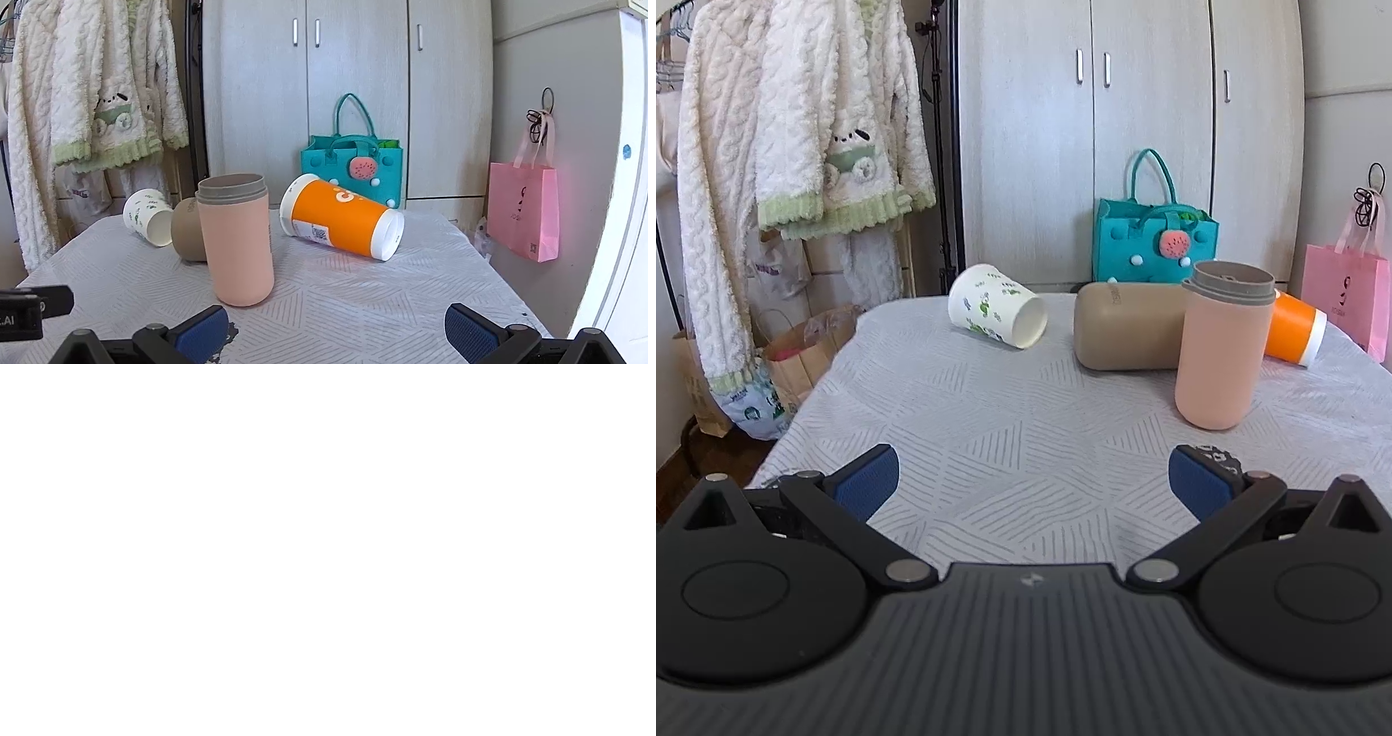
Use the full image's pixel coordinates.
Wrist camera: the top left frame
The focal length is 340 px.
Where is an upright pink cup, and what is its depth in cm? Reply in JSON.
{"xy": [237, 239], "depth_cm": 27.4}
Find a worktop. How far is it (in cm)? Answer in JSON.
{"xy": [376, 291], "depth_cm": 33.1}
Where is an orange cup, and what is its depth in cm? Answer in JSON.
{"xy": [342, 216], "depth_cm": 38.6}
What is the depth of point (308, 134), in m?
1.103
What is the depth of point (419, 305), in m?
0.310
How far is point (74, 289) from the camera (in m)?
0.306
